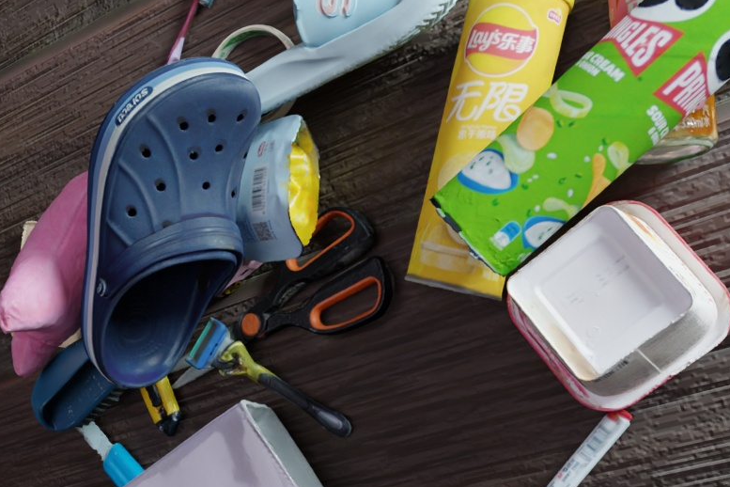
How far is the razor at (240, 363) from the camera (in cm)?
68.4
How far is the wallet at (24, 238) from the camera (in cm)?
80.4
